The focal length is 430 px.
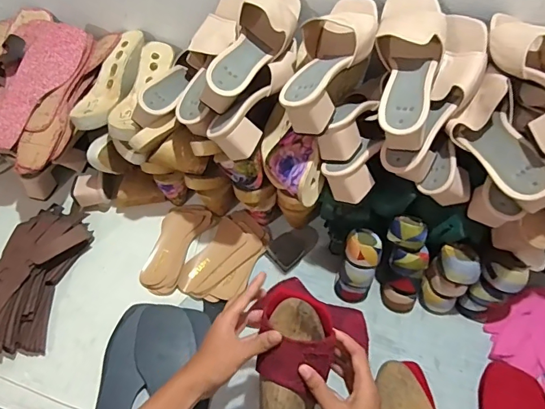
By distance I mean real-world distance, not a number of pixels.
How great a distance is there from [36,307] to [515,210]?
0.714 meters

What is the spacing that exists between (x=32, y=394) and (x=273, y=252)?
17.30 inches

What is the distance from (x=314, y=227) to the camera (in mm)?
828

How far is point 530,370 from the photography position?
696 millimetres

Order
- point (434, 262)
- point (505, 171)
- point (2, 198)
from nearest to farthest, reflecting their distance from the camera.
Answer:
point (505, 171)
point (434, 262)
point (2, 198)

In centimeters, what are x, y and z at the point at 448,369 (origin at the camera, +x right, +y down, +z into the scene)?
(24.9, 23.9, 69.7)

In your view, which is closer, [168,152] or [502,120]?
[502,120]

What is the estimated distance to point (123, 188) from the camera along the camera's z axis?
78.3 cm

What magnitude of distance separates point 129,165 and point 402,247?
1.595 ft

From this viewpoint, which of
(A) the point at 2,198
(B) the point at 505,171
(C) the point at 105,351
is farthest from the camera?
(A) the point at 2,198

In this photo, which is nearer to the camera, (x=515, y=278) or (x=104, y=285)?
(x=515, y=278)

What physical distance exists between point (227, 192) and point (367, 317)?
308mm

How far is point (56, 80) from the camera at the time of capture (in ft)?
2.361

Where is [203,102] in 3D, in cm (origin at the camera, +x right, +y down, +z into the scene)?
(-10.5, -15.1, 61.7)

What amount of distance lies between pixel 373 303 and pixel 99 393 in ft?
1.476

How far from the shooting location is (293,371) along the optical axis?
51.3 cm

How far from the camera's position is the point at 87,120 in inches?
26.11

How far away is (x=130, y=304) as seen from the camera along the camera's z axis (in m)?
0.703

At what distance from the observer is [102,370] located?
2.088 ft

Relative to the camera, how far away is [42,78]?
2.326 feet

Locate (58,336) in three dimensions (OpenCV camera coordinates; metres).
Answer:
(-0.351, 0.215, 0.673)

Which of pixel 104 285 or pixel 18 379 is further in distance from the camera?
pixel 104 285

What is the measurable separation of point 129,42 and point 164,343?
53.7cm
